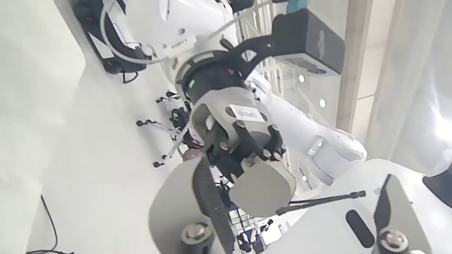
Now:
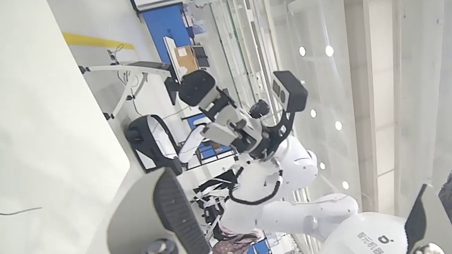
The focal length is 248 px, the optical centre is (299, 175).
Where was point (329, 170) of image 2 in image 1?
[308, 85]
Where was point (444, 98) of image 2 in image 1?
[445, 24]
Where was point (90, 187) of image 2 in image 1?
[36, 100]
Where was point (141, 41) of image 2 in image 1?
out of view
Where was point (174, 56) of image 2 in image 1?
out of view
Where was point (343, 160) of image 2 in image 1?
[325, 77]
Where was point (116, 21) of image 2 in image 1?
out of view
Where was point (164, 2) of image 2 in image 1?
out of view
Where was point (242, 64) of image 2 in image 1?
out of view
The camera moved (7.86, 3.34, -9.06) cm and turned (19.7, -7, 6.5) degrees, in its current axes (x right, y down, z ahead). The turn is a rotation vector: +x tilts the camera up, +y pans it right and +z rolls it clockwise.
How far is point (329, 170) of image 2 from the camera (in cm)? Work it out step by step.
Match in image 1: (308, 85)
Lens distortion: small
With the camera's turn undone = (308, 85) rotated by (-19.7, 7, -6.5) degrees = (332, 171)
Shift in x = 332 - 329 = 3 px, too small to triangulate
Depth ~ 704.8 cm
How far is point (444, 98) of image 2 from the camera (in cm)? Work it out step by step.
Match in image 1: (445, 24)
Lens distortion: too large to triangulate
Depth ~ 407.6 cm
